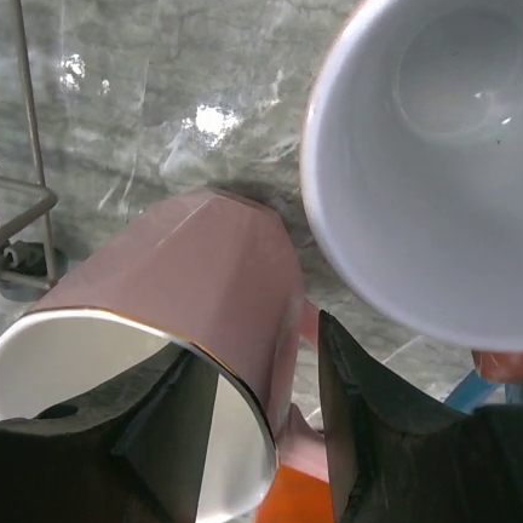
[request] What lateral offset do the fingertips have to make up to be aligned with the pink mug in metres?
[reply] Estimate: 0.020 m to the left.
